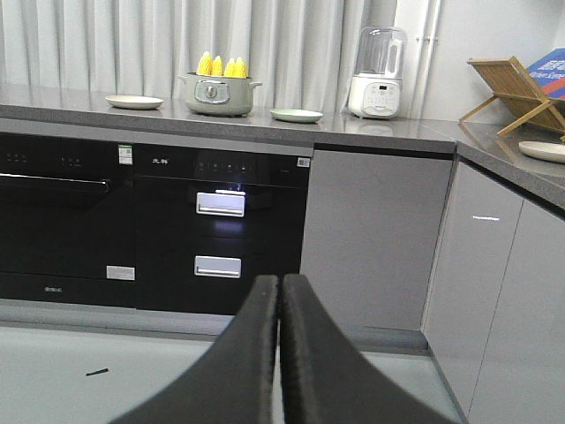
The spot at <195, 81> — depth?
1.58 m
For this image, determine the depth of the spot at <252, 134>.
1.40 m
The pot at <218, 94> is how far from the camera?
1.57 m
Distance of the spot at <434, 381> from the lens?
1.52 m
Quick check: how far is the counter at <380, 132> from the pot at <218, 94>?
0.59 m
